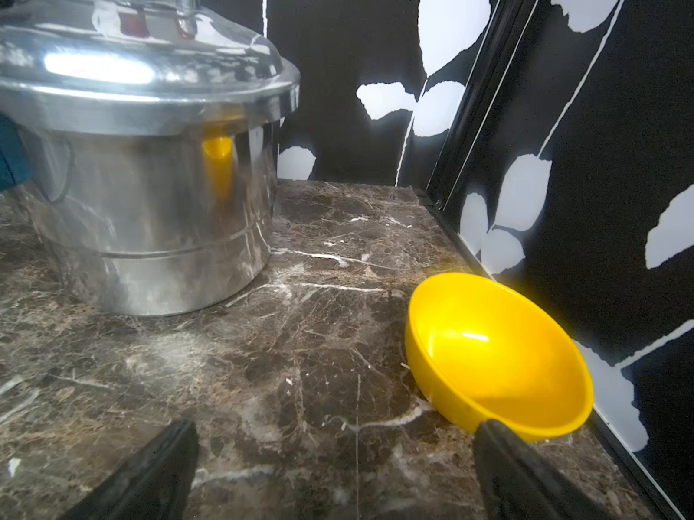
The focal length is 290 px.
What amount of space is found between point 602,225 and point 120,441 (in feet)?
1.362

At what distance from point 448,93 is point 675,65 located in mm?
239

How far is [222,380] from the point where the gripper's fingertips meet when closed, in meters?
0.125

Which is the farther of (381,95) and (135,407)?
(381,95)

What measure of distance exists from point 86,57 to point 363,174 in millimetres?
396

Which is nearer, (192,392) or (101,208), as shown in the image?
(101,208)

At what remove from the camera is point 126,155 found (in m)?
0.138

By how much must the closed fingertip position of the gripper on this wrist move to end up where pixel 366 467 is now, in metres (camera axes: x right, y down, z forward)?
(0.016, 0.061, 0.075)

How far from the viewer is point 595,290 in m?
0.298

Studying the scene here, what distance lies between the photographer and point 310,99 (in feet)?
1.313

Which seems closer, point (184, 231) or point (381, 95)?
point (184, 231)

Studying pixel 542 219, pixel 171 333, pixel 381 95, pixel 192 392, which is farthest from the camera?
pixel 381 95

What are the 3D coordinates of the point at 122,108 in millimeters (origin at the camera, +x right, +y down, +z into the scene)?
(-100, -63, 125)

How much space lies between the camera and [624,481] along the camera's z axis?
19.7 centimetres

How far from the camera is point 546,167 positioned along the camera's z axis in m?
0.350

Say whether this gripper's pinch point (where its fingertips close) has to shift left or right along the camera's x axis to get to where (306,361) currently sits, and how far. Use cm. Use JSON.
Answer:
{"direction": "left", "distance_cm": 2.5}

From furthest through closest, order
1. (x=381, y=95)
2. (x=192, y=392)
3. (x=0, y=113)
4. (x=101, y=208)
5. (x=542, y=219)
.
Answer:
(x=381, y=95) → (x=542, y=219) → (x=192, y=392) → (x=101, y=208) → (x=0, y=113)

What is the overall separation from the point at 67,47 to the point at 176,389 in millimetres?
175

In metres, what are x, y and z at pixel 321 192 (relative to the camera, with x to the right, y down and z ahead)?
(-0.037, -0.086, 0.399)

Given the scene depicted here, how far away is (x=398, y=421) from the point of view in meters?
0.195

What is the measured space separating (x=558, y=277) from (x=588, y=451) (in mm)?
180

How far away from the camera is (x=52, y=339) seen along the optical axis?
0.189 meters

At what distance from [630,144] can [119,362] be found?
44.1 cm

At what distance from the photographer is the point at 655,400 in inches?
10.06

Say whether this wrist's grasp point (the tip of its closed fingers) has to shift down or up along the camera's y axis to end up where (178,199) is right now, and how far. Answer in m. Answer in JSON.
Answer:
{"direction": "up", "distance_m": 0.085}

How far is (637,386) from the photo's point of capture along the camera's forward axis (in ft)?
0.874

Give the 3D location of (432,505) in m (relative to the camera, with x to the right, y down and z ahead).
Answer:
(0.047, 0.127, 0.162)
